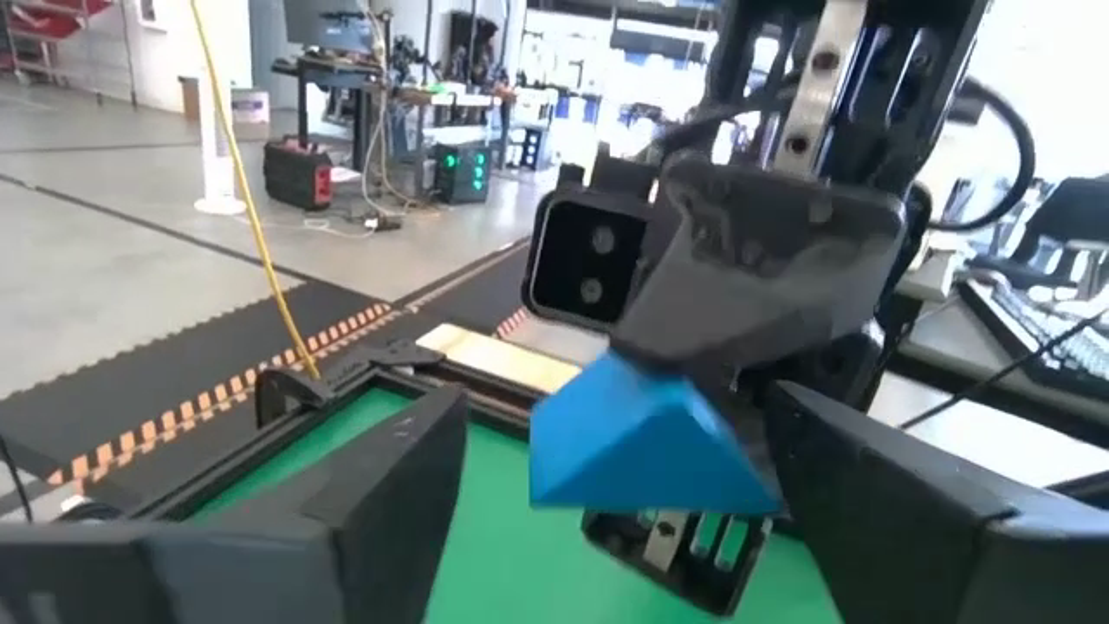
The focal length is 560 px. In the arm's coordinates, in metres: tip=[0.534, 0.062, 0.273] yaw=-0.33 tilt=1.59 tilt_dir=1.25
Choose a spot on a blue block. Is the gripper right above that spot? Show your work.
Blue block: pixel (638, 444)
Where the gripper would land: (610, 415)
Offset right in the image ~ 0.001 m
Offset up in the image ~ -0.023 m
Image right, in the arm's axes = (cos(yaw), sin(yaw)) = (cos(-0.33), sin(-0.33)) = (0.946, -0.324)
Image up, in the arm's axes = (-sin(yaw), cos(yaw)) = (0.324, 0.946)
Move = offset right * image right + offset up * image up = 0.001 * (0.946, -0.324) + (-0.023) * (0.324, 0.946) = (-0.007, -0.022) m
New position = tip + move = (0.534, 0.062) + (-0.007, -0.022) = (0.527, 0.040) m
Length of the move = sqrt((-0.007)**2 + (-0.022)**2) = 0.023 m
Lined up (within 0.02 m)? 0.023 >= 0.02, so no
